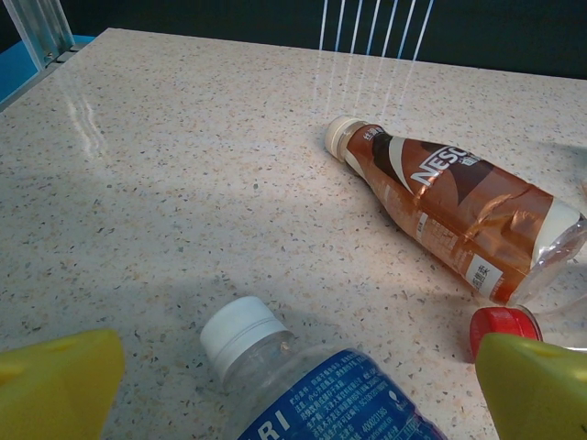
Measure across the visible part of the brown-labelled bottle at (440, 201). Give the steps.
Physical span ≈ 16.4 cm
Edge pixels: (326, 133), (558, 271)
Span in pixels = √((558 - 326)² + (271 - 133)²) = 270 px
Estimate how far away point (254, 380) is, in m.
0.12
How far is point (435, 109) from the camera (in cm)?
33.8
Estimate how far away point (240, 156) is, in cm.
27.0
